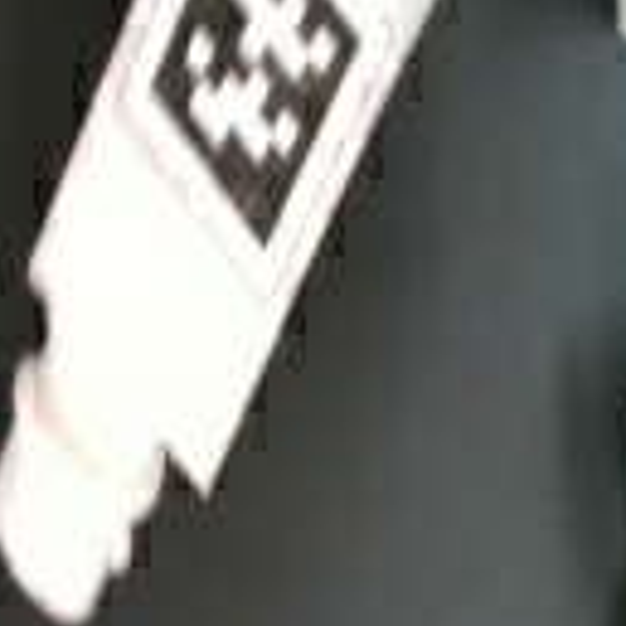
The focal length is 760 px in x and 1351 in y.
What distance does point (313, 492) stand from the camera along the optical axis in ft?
0.472

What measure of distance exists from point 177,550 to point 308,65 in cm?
6.4

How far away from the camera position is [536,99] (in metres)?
0.137

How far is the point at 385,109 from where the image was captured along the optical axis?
0.440 ft

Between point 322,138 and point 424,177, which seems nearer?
point 322,138

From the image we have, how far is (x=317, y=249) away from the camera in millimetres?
137

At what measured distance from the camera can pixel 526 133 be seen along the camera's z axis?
13.8 centimetres

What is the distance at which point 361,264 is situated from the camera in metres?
0.138

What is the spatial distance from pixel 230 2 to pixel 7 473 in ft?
0.177

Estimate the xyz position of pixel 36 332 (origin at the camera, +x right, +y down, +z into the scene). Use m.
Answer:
(-0.049, 0.002, 0.133)

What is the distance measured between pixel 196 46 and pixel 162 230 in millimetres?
15

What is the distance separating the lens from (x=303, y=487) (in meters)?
0.143

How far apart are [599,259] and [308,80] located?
0.066 m

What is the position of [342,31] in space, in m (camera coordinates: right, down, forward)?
(0.004, -0.021, 0.102)

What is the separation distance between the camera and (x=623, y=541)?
15.2cm

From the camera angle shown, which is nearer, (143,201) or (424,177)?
(143,201)

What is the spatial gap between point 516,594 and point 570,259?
0.123ft

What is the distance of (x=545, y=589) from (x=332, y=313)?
0.053 metres

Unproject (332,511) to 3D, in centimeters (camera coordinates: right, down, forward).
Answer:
(0.4, 2.1, 14.5)

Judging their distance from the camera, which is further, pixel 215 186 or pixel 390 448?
pixel 390 448

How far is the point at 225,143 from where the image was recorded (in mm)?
103
